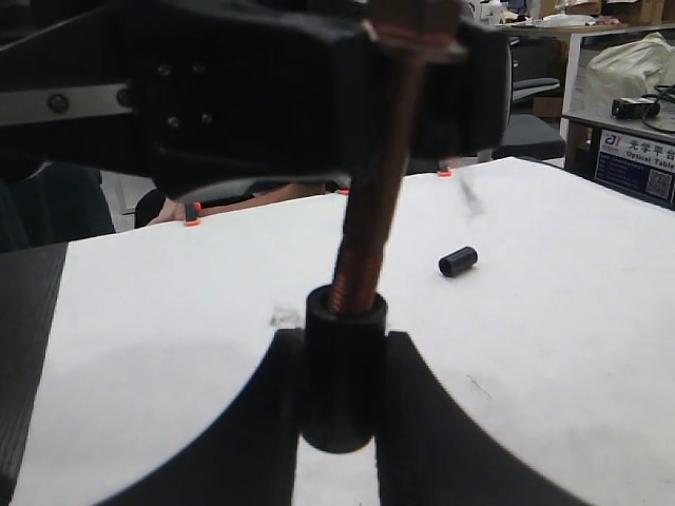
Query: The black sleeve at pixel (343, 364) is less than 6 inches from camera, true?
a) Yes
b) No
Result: a
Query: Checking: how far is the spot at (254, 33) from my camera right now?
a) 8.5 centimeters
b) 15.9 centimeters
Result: a
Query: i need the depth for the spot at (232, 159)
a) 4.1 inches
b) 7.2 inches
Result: a
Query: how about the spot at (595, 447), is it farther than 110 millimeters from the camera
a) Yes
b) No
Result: a
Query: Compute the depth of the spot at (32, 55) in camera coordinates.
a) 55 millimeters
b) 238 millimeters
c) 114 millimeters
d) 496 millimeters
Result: c
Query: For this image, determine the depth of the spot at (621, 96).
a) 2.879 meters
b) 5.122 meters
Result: a
